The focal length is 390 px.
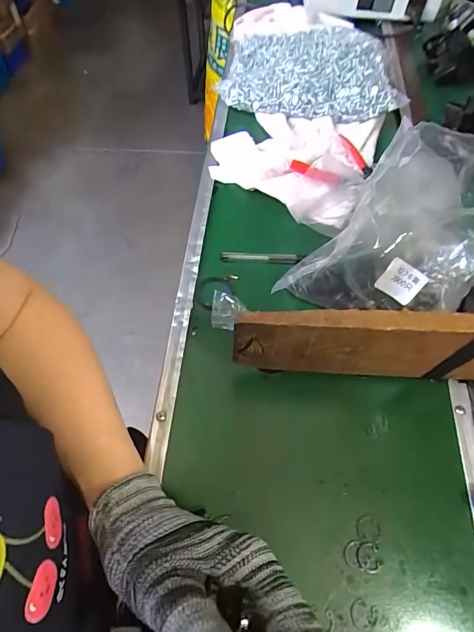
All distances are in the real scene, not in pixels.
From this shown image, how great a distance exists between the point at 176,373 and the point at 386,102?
38.7 cm

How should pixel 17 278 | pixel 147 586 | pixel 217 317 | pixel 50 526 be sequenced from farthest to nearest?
pixel 217 317 → pixel 17 278 → pixel 50 526 → pixel 147 586

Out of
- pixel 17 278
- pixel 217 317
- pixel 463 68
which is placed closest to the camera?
pixel 17 278

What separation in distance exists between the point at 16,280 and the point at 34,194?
132.5 cm

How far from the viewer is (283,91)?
474 millimetres

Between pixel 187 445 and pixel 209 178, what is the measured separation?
0.410 m

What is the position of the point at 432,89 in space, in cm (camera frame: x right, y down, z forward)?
(25.8, -29.9, 51.2)

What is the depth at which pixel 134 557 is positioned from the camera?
0.185m

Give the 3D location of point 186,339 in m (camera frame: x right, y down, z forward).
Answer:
(-0.048, 0.022, 0.369)

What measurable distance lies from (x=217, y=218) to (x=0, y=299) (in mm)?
243

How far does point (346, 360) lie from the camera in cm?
31.6

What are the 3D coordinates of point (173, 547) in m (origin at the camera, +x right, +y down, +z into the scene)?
(-0.031, 0.112, 0.187)

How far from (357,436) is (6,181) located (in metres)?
1.472

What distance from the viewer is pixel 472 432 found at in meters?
0.322

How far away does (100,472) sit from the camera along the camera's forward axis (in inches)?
9.59

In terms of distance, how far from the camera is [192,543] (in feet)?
0.629

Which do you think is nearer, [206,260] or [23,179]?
[206,260]

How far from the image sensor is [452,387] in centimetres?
34.1

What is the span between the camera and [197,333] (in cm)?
37.6

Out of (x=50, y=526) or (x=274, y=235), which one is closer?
(x=50, y=526)

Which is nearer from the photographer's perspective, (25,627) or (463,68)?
(25,627)

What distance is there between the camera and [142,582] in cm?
17.0

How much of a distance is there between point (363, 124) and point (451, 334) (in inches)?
12.80
